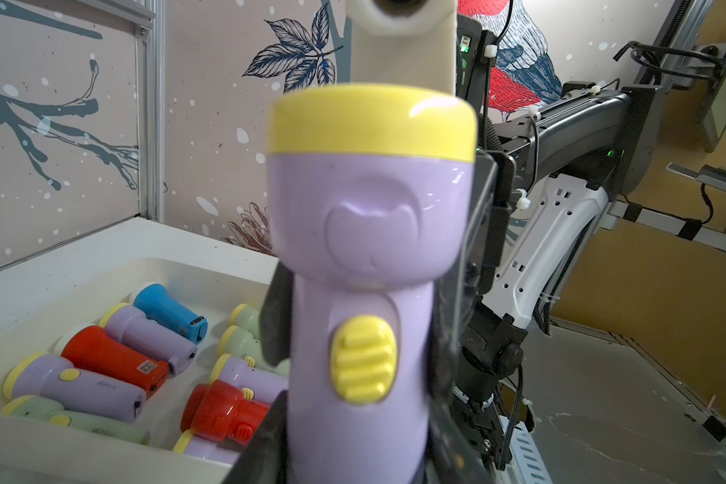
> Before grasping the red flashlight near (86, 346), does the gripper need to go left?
Yes
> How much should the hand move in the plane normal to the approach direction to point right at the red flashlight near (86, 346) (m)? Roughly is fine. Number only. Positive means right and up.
-0.31, -0.18
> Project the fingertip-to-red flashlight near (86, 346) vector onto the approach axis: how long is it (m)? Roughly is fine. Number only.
0.19
